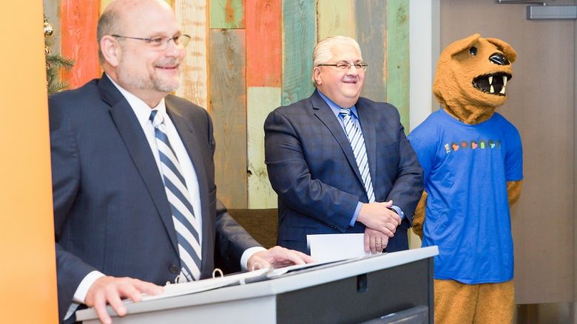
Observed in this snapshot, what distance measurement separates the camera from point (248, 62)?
14.1 ft

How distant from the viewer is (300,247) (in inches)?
129

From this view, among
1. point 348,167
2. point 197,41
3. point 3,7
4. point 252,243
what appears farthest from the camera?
point 197,41

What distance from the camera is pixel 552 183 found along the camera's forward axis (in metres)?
4.62

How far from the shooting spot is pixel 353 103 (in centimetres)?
341

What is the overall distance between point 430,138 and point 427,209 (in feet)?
1.08

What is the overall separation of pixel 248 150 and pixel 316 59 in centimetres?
92

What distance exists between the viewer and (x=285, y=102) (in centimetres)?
429

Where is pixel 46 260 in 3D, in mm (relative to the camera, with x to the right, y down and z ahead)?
(-405, 165, 1401)

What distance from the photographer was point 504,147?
388cm

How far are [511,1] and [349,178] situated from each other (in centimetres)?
180

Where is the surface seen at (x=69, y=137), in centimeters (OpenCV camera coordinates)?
(-48, -5, 185)

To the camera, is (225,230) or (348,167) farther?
(348,167)

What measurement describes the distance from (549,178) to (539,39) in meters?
0.77

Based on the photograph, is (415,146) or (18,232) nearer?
(18,232)

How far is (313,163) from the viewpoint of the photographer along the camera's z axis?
3.27 m

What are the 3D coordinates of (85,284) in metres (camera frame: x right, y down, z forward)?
(-0.40, 0.24, 1.65)

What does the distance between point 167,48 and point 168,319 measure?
2.78 ft

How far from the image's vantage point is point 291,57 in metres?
4.28

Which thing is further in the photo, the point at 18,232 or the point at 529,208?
the point at 529,208

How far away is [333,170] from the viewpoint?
3.26 m

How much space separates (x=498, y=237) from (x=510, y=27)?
4.29 ft

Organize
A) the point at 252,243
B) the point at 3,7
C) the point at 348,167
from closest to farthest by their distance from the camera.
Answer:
1. the point at 3,7
2. the point at 252,243
3. the point at 348,167
